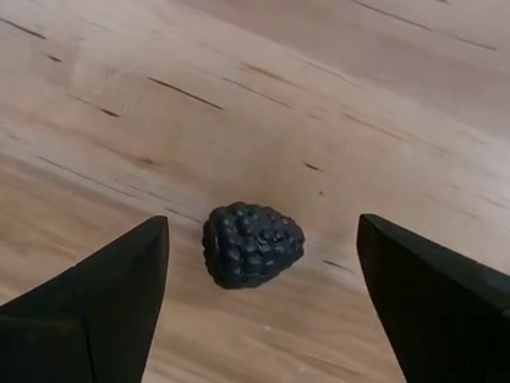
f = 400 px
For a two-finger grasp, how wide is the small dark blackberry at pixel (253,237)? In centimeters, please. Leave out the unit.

2.7

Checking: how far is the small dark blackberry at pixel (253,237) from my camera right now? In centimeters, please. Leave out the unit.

10.1

